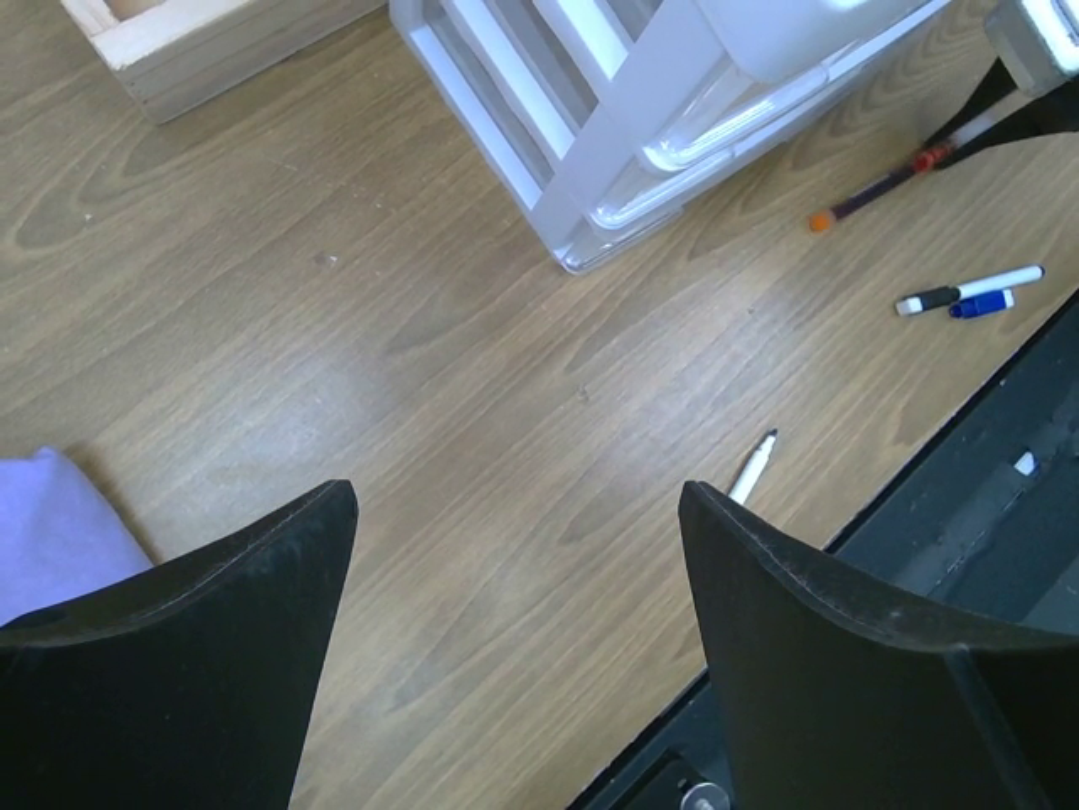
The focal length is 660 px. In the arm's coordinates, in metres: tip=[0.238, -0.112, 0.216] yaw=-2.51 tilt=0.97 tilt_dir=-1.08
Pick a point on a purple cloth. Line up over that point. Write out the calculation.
Purple cloth: pixel (64, 544)
Where the gripper would land: (451, 480)
Error right in the picture ≈ -0.167 m
Error up in the picture ≈ -0.027 m
Picture right, in the arm's axes = (cos(yaw), sin(yaw)) = (cos(-2.51), sin(-2.51)) = (-0.807, -0.590)
Picture up, in the arm's axes = (-sin(yaw), cos(yaw)) = (0.590, -0.807)
Move = error right · picture right + error up · picture up = -0.167 · (-0.807, -0.590) + (-0.027) · (0.590, -0.807) = (0.119, 0.120) m
Goal = tip + move = (0.238, -0.112) + (0.119, 0.120) = (0.357, 0.008) m
Distance to move = √(0.119² + 0.120²) = 0.169 m
Lined up before the move (within 0.02 m)? 0.169 ≥ 0.02, so no
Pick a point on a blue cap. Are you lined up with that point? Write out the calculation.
Blue cap: pixel (990, 302)
Where the gripper would land: (451, 480)
Error right in the picture ≈ 0.333 m
Error up in the picture ≈ 0.110 m
Picture right, in the arm's axes = (cos(yaw), sin(yaw)) = (cos(-2.51), sin(-2.51)) = (-0.807, -0.590)
Picture up, in the arm's axes = (-sin(yaw), cos(yaw)) = (0.590, -0.807)
Move = error right · picture right + error up · picture up = 0.333 · (-0.807, -0.590) + 0.110 · (0.590, -0.807) = (-0.204, -0.285) m
Goal = tip + move = (0.238, -0.112) + (-0.204, -0.285) = (0.034, -0.397) m
Distance to move = √((-0.204)² + (-0.285)²) = 0.350 m
Lined up (within 0.02 m)? 0.350 ≥ 0.02, so no
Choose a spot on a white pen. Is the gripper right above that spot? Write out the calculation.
White pen: pixel (751, 473)
Where the gripper would land: (451, 480)
Error right in the picture ≈ 0.169 m
Error up in the picture ≈ 0.004 m
Picture right, in the arm's axes = (cos(yaw), sin(yaw)) = (cos(-2.51), sin(-2.51)) = (-0.807, -0.590)
Picture up, in the arm's axes = (-sin(yaw), cos(yaw)) = (0.590, -0.807)
Move = error right · picture right + error up · picture up = 0.169 · (-0.807, -0.590) + 0.004 · (0.590, -0.807) = (-0.134, -0.103) m
Goal = tip + move = (0.238, -0.112) + (-0.134, -0.103) = (0.104, -0.215) m
Distance to move = √((-0.134)² + (-0.103)²) = 0.169 m
Lined up (within 0.02 m)? 0.169 ≥ 0.02, so no
